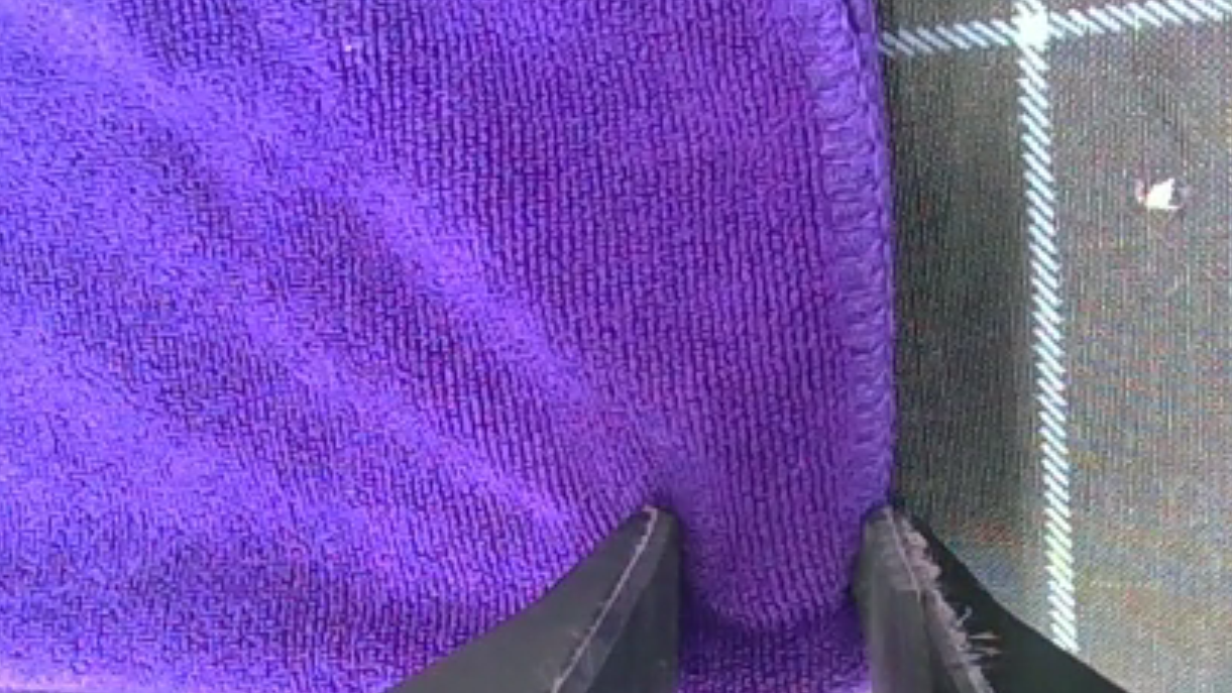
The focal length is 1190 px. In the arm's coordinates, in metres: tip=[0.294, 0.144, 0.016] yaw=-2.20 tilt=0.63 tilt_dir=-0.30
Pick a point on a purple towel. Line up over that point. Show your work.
Purple towel: pixel (352, 183)
Going straight down, the gripper lands at: (769, 549)
Error right in the image: about -0.051 m
Error up in the image: about 0.045 m
Image right, in the arm's axes = (cos(yaw), sin(yaw)) = (cos(-2.20), sin(-2.20)) = (-0.589, -0.808)
Image up, in the arm's axes = (-sin(yaw), cos(yaw)) = (0.808, -0.589)
Move = error right * image right + error up * image up = -0.051 * (-0.589, -0.808) + 0.045 * (0.808, -0.589) = (0.066, 0.015) m
Goal = tip + move = (0.294, 0.144) + (0.066, 0.015) = (0.360, 0.159) m
Length of the move = sqrt(0.066^2 + 0.015^2) = 0.068 m
Already lined up (within 0.02 m)? 0.068 >= 0.02, so no
